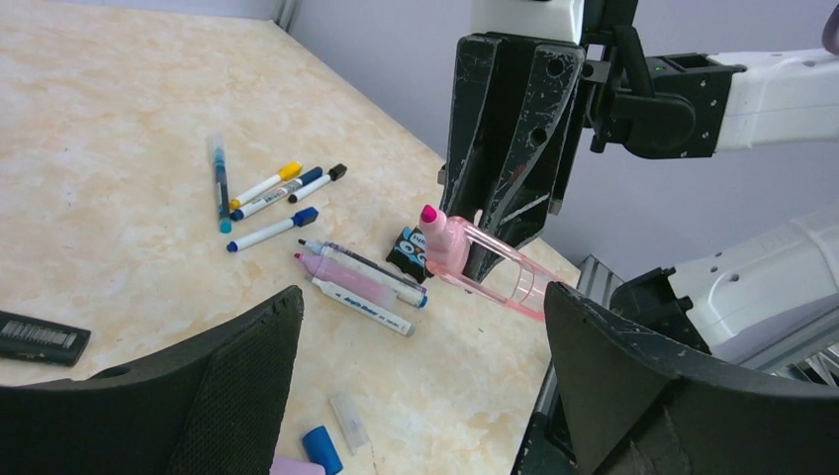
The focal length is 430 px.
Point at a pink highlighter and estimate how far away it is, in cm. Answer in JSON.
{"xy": [452, 233], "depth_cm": 17.1}
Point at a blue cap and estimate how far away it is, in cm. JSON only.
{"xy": [319, 445], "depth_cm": 28.0}
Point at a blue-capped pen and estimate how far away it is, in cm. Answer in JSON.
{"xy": [272, 197], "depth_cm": 43.1}
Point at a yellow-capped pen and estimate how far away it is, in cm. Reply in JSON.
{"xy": [289, 170], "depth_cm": 47.2}
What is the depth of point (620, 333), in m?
0.10
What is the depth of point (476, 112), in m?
0.22
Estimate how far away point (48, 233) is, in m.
0.30
